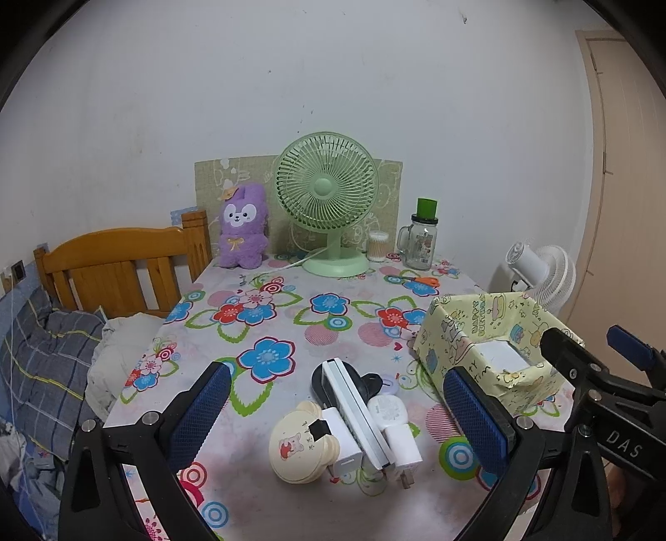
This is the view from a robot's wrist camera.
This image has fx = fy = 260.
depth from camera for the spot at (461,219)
75.4 cm
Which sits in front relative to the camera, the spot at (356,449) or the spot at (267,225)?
The spot at (356,449)
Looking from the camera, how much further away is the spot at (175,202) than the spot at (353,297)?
10.3 cm
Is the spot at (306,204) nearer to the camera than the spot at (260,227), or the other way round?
The spot at (306,204)
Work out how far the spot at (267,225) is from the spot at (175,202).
30.1 cm
